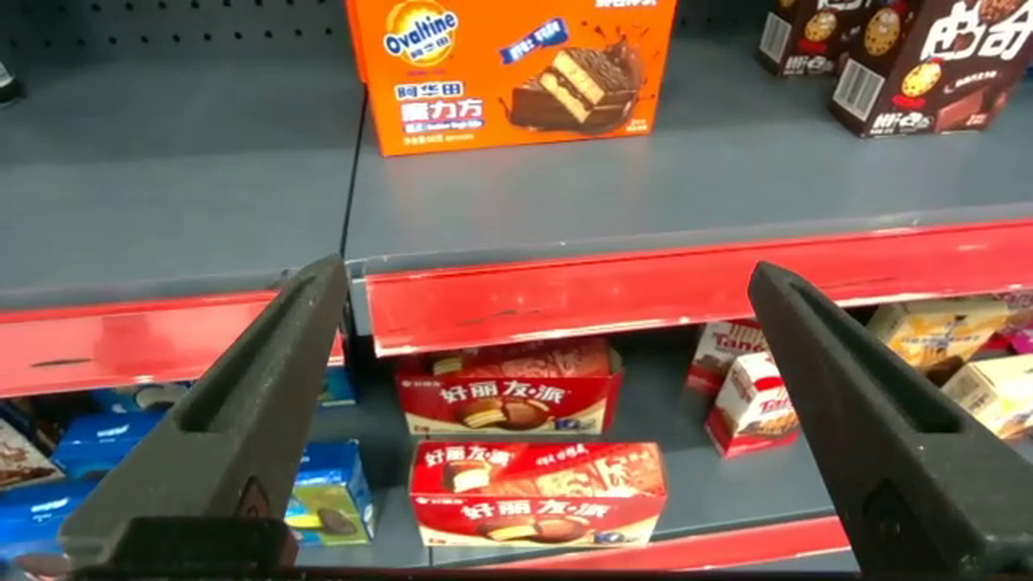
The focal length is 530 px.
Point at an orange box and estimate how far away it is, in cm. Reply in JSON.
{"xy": [515, 68], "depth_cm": 27.8}
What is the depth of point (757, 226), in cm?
25.8
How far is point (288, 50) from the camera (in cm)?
41.0
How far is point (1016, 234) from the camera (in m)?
0.272
